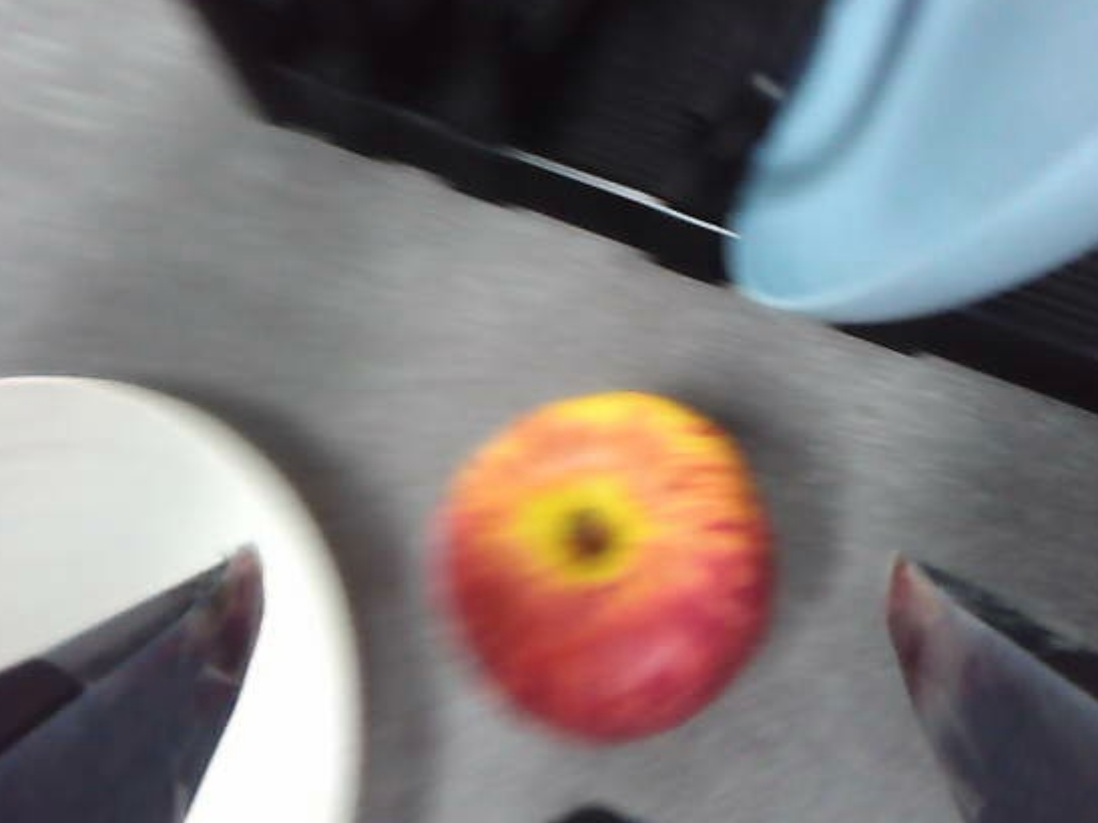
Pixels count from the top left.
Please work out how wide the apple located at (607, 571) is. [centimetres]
6.3 centimetres
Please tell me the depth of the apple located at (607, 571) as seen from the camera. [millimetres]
168 millimetres
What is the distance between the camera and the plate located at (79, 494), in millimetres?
253 millimetres
